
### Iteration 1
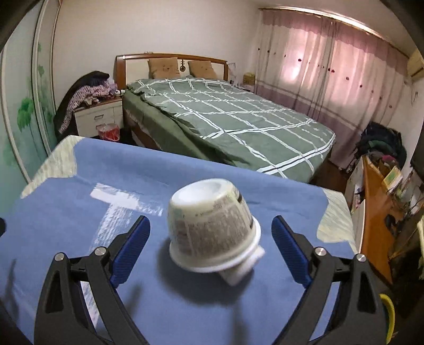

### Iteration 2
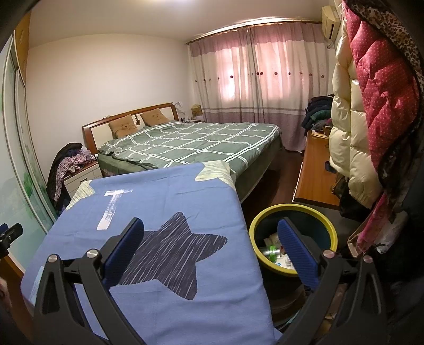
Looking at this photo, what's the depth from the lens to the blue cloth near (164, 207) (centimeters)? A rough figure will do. 42
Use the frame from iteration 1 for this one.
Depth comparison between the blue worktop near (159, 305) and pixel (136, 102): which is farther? pixel (136, 102)
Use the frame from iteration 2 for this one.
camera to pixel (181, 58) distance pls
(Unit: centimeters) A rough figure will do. 306
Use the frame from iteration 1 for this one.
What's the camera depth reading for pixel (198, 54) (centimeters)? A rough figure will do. 211
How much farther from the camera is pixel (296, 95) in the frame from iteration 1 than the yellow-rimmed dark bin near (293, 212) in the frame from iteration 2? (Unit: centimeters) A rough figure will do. 194
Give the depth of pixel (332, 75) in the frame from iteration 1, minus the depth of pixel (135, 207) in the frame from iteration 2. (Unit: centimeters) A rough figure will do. 128
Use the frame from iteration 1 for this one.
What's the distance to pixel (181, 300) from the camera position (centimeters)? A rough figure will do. 12
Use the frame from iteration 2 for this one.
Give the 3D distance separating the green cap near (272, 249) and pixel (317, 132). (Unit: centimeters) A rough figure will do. 184
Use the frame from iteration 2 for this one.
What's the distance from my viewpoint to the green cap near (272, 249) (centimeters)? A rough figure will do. 39
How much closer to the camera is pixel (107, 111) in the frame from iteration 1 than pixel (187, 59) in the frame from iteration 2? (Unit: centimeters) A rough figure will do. 177
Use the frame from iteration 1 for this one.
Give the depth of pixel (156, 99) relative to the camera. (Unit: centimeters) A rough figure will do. 126
